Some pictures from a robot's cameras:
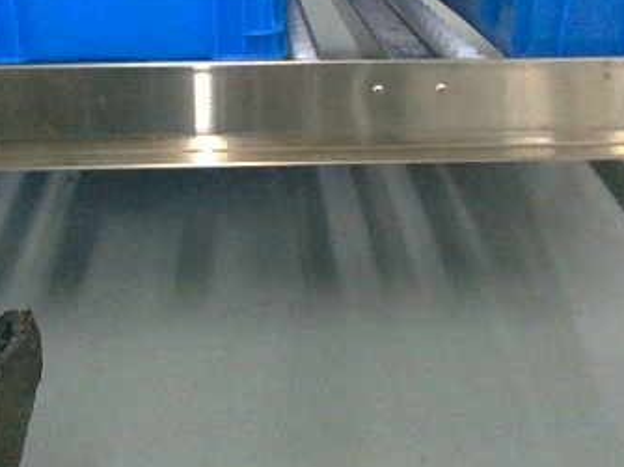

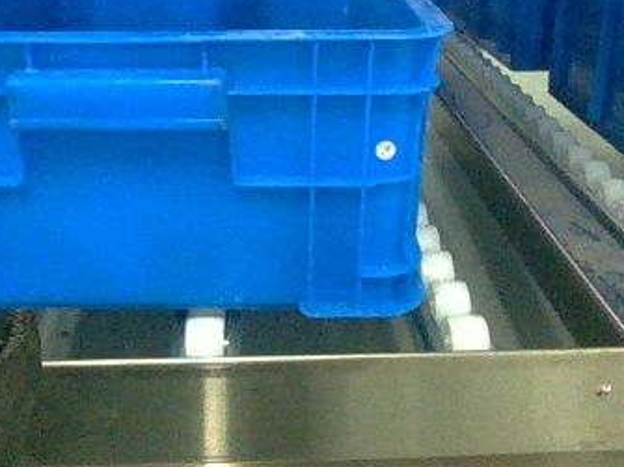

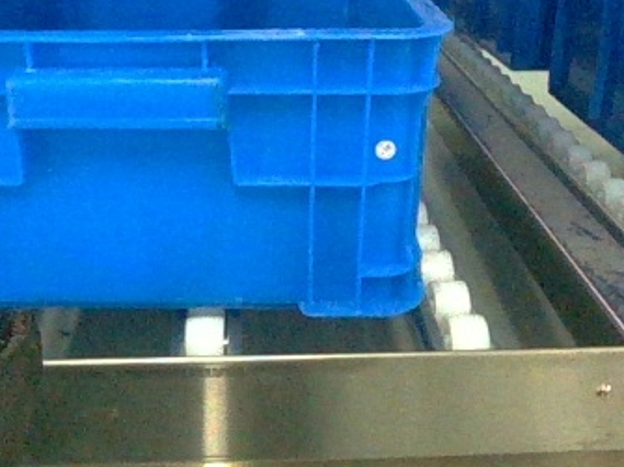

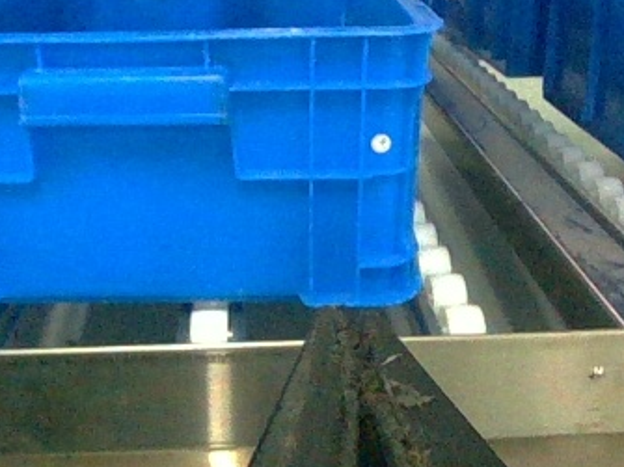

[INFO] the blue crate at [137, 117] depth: 362 mm.
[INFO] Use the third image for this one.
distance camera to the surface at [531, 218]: 519 mm.
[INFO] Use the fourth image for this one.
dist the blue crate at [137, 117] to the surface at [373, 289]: 166 mm.
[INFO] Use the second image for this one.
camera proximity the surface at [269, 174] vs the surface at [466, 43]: The surface at [269, 174].
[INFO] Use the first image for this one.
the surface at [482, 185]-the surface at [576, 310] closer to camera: The surface at [576, 310].
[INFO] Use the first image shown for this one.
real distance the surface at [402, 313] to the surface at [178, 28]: 465 mm.
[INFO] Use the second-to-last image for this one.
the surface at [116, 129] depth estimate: 362 mm.
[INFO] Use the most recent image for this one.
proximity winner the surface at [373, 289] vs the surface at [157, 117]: The surface at [157, 117].
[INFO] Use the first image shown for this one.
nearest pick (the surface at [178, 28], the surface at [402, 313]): The surface at [178, 28].
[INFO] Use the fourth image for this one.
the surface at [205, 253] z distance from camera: 419 mm.
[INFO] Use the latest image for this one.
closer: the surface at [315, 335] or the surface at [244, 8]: The surface at [315, 335].
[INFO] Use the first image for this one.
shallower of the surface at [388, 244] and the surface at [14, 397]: The surface at [14, 397].
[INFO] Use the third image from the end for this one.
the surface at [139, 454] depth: 395 mm.
